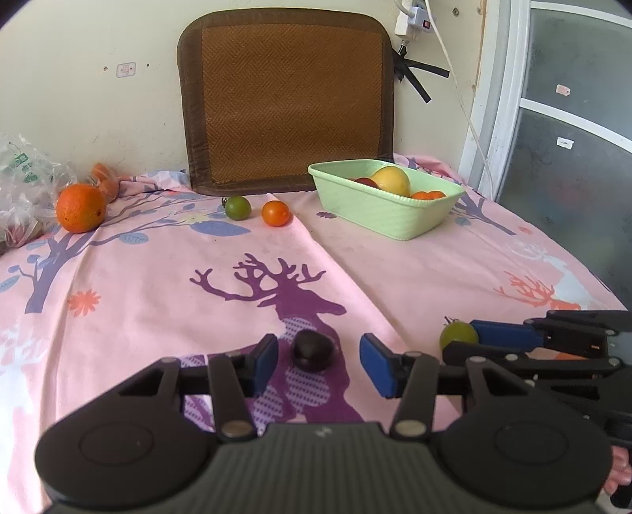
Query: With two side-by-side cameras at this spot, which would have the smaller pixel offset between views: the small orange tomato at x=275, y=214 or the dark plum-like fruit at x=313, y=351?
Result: The small orange tomato.
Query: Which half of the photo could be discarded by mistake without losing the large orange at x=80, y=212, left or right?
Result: Right.
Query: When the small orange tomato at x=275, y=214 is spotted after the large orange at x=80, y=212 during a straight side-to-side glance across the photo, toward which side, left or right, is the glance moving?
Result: Right.
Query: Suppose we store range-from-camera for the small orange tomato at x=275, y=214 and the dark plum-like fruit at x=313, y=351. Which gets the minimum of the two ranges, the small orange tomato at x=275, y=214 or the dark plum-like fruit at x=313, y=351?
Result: The dark plum-like fruit.
